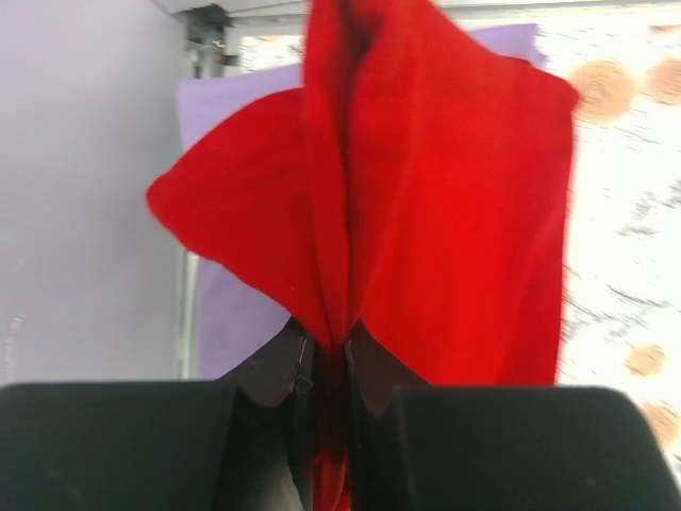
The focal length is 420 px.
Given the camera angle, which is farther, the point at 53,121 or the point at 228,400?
the point at 53,121

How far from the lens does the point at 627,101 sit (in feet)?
0.80

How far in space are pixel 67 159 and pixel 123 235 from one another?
64 mm

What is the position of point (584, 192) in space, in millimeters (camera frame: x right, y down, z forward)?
(153, -41, 251)

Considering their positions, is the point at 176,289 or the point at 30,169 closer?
the point at 30,169

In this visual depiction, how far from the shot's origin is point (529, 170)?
0.22 m

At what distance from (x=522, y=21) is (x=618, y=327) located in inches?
7.78

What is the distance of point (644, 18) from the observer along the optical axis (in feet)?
0.80

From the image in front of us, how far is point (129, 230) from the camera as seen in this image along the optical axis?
0.949ft

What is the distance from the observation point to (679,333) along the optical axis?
0.786ft

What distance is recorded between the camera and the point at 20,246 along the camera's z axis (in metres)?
0.21

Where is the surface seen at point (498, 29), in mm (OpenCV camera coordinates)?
(99, -137, 245)

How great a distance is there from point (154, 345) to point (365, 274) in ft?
0.83

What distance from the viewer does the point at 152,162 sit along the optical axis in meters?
0.31

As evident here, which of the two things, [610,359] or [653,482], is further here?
[610,359]

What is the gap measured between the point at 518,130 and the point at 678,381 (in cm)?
17.5

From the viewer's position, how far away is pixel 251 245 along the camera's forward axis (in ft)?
0.41

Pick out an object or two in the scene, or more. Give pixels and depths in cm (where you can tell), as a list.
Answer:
- red t-shirt (447, 213)
- lavender t-shirt (229, 319): 27.7 cm
